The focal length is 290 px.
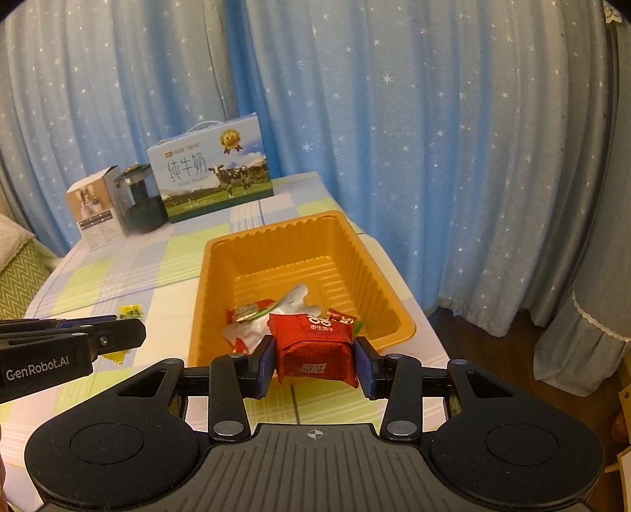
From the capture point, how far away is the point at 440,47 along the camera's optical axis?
59.9cm

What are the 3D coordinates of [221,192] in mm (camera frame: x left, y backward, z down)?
(223, -669, -194)

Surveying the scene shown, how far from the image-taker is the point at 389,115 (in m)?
0.73

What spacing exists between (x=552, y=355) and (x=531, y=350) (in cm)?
16.3

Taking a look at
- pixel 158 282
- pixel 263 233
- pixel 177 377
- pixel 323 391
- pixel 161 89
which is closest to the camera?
pixel 177 377

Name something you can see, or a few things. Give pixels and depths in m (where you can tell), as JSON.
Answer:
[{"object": "milk carton box", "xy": [213, 177], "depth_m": 0.647}, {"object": "orange plastic tray", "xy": [367, 271], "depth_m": 0.336}, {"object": "dark jar", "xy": [142, 197], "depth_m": 0.648}, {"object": "yellow-green candy", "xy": [132, 311]}, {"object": "small white box", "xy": [97, 208], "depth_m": 0.601}, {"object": "red snack packet", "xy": [314, 347], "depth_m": 0.130}]

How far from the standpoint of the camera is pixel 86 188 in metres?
0.56

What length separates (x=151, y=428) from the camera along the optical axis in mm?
52

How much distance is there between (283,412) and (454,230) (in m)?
0.97

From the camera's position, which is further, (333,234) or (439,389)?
(333,234)

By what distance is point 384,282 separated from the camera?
0.31 metres

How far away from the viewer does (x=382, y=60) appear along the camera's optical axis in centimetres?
63.4

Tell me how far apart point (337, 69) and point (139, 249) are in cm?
69.1

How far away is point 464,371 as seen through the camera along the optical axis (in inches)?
3.08

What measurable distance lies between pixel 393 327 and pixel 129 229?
72.9 cm

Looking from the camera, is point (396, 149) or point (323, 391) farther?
point (396, 149)

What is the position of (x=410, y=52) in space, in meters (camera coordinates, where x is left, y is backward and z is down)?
(-0.260, -0.603, -0.592)

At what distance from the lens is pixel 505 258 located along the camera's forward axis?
933 millimetres
